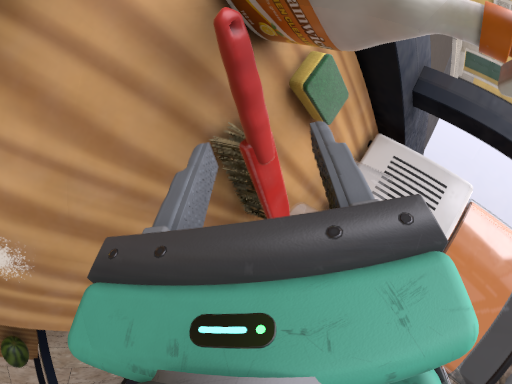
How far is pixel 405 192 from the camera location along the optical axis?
1.482 ft

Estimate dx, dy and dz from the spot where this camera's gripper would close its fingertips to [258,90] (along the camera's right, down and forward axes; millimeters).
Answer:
(-1, -48, 23)

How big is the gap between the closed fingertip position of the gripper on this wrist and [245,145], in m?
0.07

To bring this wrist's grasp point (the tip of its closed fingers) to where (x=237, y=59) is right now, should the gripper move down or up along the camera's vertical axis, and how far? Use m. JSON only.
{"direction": "up", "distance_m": 0.060}

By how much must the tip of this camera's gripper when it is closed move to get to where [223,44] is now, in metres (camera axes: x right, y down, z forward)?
(-0.025, -0.069, -0.011)

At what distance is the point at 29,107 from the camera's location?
119 millimetres

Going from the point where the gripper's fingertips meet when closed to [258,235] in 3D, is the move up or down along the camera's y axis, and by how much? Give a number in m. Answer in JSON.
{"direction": "down", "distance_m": 0.041}

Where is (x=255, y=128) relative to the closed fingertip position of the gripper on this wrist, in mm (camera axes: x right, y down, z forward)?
(-4, -24, 46)

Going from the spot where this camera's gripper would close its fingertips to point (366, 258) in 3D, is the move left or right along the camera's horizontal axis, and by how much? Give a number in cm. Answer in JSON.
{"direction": "right", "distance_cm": 2.3}

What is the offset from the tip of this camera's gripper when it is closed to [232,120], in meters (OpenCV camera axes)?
(-0.030, -0.051, 0.113)

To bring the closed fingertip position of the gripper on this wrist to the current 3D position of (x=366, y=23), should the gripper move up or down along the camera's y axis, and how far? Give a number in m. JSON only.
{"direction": "up", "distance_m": 0.082}

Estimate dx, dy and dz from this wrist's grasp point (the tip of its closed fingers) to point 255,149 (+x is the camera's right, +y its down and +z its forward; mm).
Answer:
(-4, -9, 67)

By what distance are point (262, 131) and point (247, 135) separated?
0.046 ft

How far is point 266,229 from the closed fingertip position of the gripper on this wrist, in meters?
0.09

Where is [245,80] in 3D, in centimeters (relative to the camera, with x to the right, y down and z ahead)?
(-0.8, -8.1, 16.1)

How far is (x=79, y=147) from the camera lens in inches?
6.54

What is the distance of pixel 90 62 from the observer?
138 millimetres

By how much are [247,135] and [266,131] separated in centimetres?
1.7

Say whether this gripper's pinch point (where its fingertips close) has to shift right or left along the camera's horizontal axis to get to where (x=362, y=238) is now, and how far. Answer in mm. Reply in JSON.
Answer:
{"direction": "right", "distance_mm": 23}

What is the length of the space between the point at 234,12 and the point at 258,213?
26.6cm
